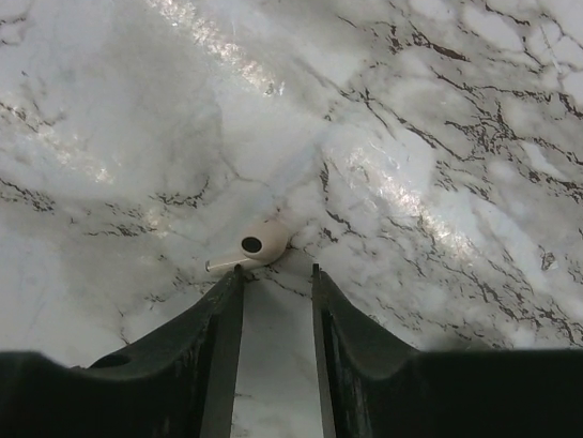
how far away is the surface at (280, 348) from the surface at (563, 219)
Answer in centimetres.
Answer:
11.7
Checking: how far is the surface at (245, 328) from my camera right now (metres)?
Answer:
0.158
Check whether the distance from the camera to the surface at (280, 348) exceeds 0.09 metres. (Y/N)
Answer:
Y
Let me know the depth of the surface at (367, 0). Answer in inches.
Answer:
5.4
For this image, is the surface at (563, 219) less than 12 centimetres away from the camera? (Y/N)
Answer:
N
